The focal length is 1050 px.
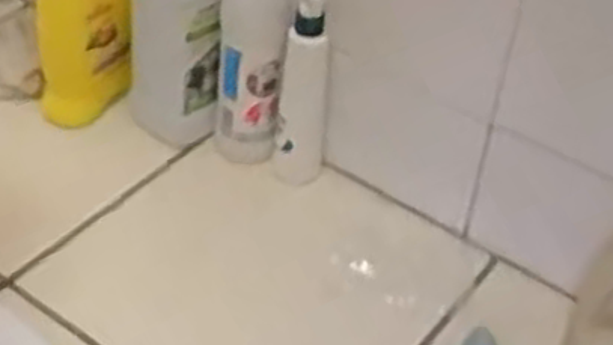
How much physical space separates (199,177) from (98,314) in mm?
189

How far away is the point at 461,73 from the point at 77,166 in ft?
1.332

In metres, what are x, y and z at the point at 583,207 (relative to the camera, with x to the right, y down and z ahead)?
(0.223, 0.027, 0.848)

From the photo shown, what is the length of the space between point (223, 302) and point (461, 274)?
0.679 ft

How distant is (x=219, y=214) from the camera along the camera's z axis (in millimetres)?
987

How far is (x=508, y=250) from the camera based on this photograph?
929mm

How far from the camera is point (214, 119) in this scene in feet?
3.291

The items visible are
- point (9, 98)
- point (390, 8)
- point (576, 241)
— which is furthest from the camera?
point (9, 98)

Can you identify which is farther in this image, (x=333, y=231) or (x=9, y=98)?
(x=9, y=98)

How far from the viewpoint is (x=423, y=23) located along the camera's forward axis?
3.047ft

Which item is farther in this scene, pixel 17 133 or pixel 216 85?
pixel 17 133

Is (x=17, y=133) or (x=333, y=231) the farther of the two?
(x=17, y=133)

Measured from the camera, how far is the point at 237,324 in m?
0.881

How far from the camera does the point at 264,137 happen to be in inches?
39.47

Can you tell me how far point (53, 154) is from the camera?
106.6 cm

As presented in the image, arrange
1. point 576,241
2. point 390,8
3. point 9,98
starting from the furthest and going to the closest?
point 9,98
point 390,8
point 576,241

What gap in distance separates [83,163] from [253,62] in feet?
0.735

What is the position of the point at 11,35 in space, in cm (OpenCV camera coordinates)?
(-30.5, -14.2, 107.4)

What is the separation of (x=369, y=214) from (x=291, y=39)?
0.178 m

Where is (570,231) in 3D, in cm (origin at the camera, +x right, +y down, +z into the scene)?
(21.7, 4.8, 86.8)

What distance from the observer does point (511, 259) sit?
922 millimetres

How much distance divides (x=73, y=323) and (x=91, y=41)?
0.291 metres

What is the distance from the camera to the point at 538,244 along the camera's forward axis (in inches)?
35.41
